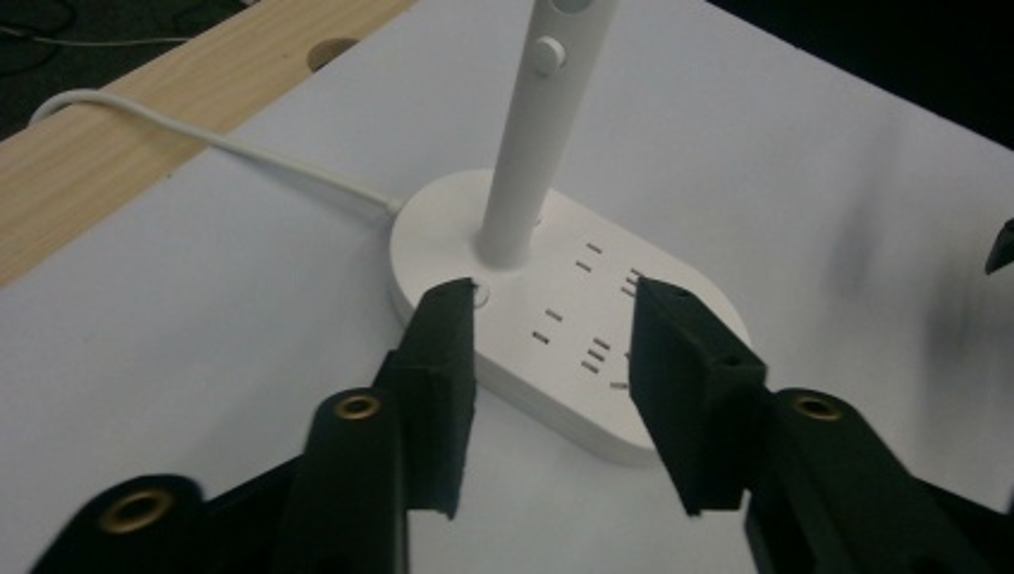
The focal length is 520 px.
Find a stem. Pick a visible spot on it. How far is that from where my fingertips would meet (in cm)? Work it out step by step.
Where the fingertips would meet: pixel (551, 321), depth ~ 11.4 cm
Stem: pixel (527, 144), depth ~ 17.3 cm
Forward = object depth - fingertip depth = 17.3 - 11.4 = 5.9 cm
Right of the fingertips ~ -0.3 cm
Down from the fingertips ~ -5.5 cm
Distance = sqrt(forward**2 + right**2 + down**2) = sqrt(5.9**2 + (-0.3)**2 + (-5.5)**2) = 8.1 cm
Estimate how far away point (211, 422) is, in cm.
21.1
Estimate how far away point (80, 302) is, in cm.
22.5
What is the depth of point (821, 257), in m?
0.318
